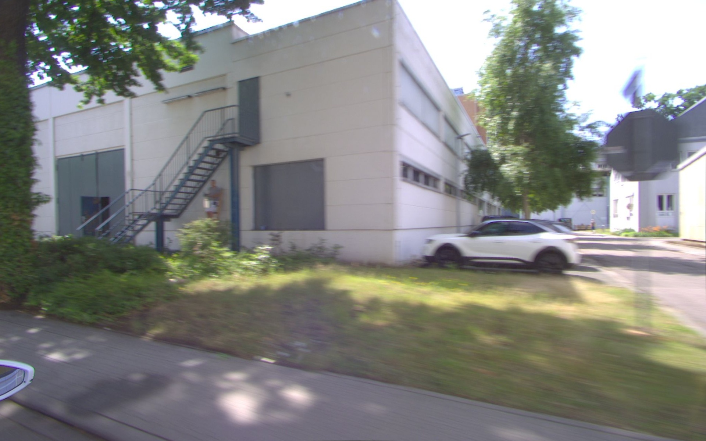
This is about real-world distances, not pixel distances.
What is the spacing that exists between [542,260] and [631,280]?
2810 millimetres

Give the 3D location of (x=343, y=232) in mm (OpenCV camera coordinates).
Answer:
(-313, 153, 11518)

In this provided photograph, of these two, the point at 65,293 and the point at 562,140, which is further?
the point at 562,140

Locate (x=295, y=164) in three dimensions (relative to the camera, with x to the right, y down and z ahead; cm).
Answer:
(-201, -209, 1243)

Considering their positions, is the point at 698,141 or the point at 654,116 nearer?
the point at 654,116

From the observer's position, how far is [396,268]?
1002 cm

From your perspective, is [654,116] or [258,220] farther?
[258,220]

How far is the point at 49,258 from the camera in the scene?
276 inches

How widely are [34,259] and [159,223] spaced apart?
7.59 m

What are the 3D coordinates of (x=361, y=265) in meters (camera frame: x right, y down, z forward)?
(0.24, 1.14, 11.15)

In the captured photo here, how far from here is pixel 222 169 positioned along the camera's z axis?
45.8ft

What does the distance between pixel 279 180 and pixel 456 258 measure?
21.5 ft

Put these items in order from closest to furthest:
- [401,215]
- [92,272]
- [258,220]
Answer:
1. [92,272]
2. [401,215]
3. [258,220]

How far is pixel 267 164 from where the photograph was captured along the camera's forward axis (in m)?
12.7

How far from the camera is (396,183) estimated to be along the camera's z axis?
10740 mm

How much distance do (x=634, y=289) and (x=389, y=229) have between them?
5.99m

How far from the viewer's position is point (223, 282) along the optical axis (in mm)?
7570

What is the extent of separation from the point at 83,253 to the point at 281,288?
4.77 metres

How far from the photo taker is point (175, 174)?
595 inches

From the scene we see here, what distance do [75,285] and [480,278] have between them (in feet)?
26.4

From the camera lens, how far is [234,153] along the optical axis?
41.1ft

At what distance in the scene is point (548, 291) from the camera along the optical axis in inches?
259

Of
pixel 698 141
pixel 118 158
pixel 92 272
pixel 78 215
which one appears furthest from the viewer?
pixel 698 141
